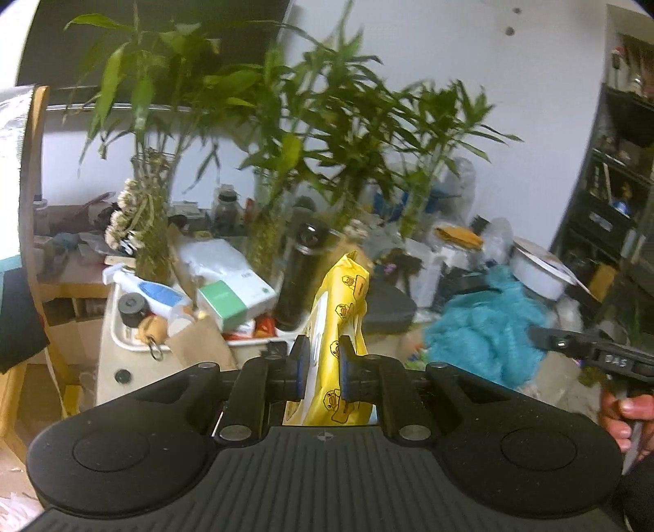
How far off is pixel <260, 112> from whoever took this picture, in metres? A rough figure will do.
0.52
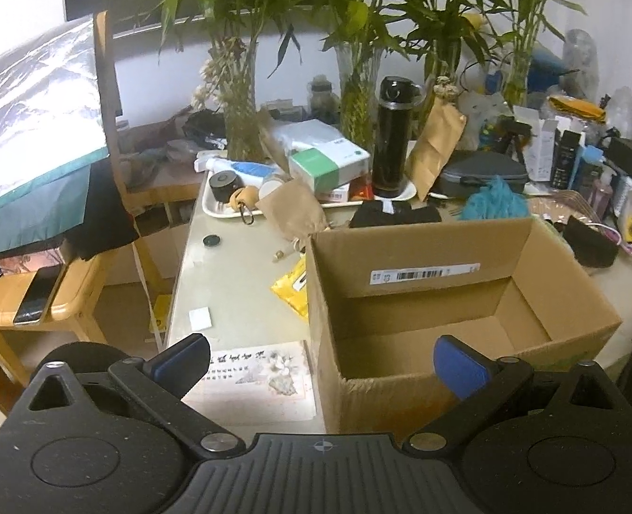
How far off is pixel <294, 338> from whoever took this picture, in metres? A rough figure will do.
0.43
